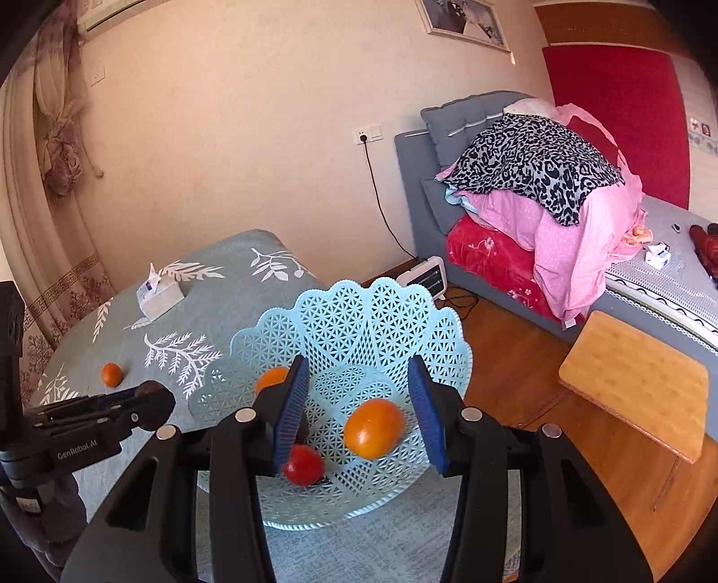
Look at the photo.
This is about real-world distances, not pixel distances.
how far apart pixel (375, 500) and pixel (426, 120)

My estimate is 159 cm.

Judging by depth only, is pixel (343, 155) nearer to the viewer than pixel (321, 279)? (yes/no)

yes

How much distance separates the camera from pixel (485, 98)?

Maybe 133 cm.

Report the depth value at pixel (375, 500).

Roughly 10 cm from the viewpoint.

Can you measure pixel (334, 198) to pixel (321, 279)?

About 45 cm, straight-line.

Find the depth of pixel (426, 120).

Estimated at 125 cm.

How far from the camera would you say pixel (160, 424) is?

Roughly 14 cm.

